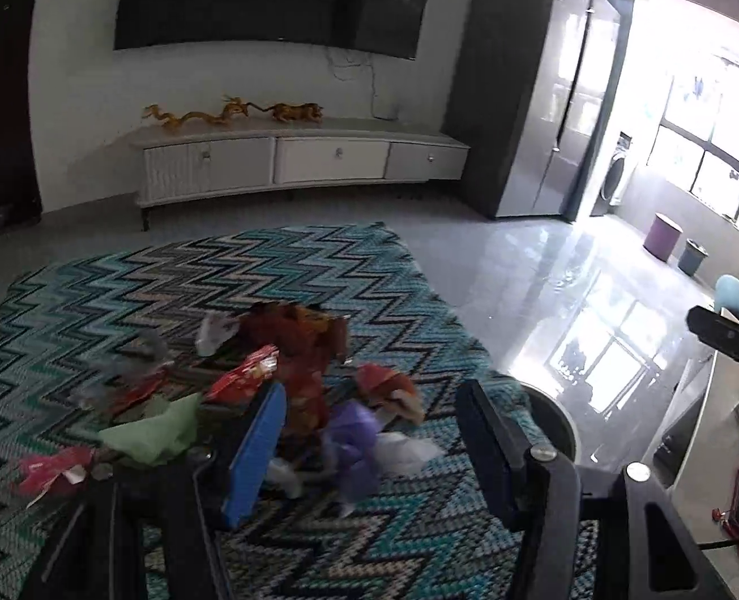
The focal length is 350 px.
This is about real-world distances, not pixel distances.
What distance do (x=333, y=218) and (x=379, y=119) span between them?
752 mm

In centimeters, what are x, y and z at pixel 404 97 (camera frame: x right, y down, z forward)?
(20.9, -120.8, 181.7)

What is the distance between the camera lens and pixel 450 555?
18.7 centimetres

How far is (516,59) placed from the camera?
144.6cm

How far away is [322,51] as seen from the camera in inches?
55.99

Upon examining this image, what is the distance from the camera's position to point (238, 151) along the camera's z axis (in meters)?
1.303

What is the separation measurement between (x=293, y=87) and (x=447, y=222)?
1.082 meters

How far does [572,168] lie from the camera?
2060mm

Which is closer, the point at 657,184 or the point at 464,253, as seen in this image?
the point at 464,253

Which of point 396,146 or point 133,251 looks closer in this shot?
point 133,251

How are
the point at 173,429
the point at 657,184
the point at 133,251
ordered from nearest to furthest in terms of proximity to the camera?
1. the point at 173,429
2. the point at 133,251
3. the point at 657,184

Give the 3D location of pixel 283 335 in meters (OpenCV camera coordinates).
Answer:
(-0.074, 0.031, 0.295)

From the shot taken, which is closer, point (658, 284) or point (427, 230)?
point (427, 230)

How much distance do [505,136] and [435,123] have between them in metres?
0.537

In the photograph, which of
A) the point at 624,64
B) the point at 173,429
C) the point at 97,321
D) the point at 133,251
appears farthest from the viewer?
the point at 624,64

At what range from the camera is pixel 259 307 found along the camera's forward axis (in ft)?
1.061

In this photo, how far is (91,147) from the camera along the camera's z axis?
1104 millimetres

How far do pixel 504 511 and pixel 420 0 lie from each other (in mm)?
2145

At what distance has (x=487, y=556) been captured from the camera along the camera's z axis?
187mm

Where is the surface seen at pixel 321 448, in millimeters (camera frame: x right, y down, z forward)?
(-32, 99, 217)

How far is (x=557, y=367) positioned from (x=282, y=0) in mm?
1910

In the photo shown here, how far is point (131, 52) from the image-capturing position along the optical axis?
940 mm

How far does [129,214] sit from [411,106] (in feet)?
5.576
